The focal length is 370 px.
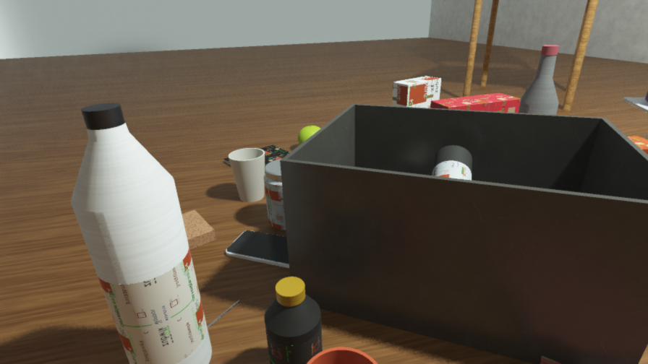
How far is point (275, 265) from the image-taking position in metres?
0.605

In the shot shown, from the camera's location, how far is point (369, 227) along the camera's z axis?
1.413 ft

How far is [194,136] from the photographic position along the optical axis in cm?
127.2

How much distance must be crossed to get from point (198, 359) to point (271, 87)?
1.814 meters

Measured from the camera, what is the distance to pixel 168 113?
5.168ft

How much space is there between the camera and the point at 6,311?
53.0 cm

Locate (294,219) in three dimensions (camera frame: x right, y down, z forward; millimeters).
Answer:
(-37, 48, 466)

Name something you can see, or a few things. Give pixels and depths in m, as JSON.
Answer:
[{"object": "cup", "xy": [249, 172], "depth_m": 0.775}, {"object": "phone", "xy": [260, 248], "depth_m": 0.638}, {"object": "bottle", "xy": [293, 324], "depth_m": 0.367}]

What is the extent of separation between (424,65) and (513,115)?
2.232 m

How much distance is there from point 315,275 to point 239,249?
0.654 ft

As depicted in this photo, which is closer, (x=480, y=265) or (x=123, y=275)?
(x=123, y=275)

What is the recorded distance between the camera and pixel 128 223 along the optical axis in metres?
0.318

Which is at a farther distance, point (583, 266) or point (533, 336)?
point (533, 336)

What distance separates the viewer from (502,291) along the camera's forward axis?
0.403 meters

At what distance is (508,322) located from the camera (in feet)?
1.366

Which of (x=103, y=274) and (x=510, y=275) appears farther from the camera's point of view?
(x=510, y=275)

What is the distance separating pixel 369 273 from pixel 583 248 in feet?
0.738

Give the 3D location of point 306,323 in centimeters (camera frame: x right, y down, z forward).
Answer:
(-1.8, 14.4, 37.1)
